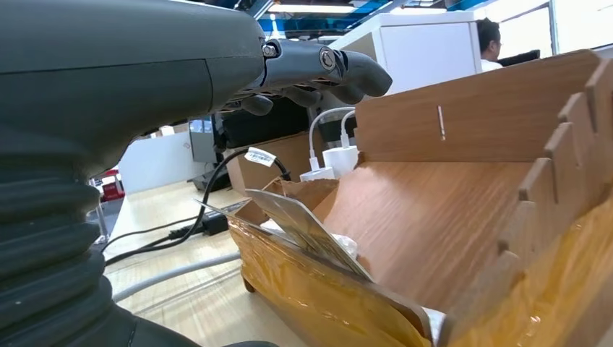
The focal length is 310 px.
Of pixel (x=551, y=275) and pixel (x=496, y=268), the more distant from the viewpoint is pixel (x=551, y=275).
